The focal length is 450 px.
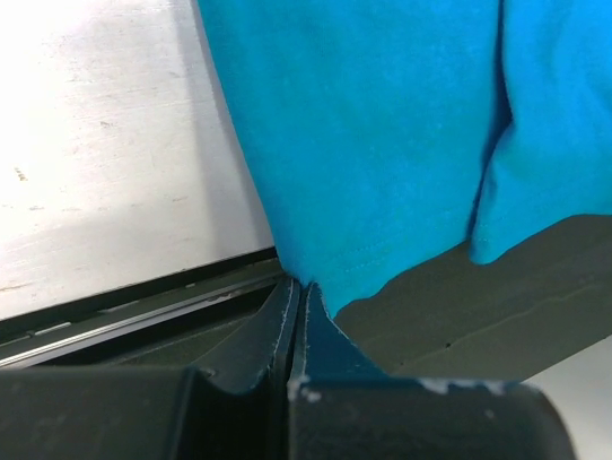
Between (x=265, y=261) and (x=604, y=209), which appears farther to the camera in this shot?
(x=604, y=209)

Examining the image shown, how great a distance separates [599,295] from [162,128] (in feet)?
0.934

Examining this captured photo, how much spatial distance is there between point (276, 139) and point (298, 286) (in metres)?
0.046

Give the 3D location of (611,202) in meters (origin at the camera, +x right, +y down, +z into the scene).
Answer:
(0.160, -0.014, 0.226)

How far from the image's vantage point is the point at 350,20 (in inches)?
5.19

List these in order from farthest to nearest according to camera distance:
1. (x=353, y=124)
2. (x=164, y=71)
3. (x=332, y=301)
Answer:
(x=332, y=301) → (x=353, y=124) → (x=164, y=71)

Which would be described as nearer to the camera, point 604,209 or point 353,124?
point 353,124

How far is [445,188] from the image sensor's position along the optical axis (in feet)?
0.571

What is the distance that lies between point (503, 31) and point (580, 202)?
10.4 centimetres

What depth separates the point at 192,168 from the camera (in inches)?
5.14

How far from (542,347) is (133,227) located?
25.9 cm

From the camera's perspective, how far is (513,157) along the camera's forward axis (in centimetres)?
17.6

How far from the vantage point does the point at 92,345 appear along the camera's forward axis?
143 millimetres

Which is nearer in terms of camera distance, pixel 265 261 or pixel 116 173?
pixel 116 173

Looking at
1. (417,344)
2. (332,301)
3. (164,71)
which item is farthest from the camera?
(417,344)

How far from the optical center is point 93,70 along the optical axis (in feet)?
0.359

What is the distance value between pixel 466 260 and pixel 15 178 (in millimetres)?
176

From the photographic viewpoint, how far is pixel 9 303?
0.124m

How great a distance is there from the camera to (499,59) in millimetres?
162

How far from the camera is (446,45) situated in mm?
150

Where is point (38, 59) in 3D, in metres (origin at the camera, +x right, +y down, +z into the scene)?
(-0.063, -0.040, 0.104)

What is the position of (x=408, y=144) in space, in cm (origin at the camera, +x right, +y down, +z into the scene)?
(3.7, -3.1, 15.9)

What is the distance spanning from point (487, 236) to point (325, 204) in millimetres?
83
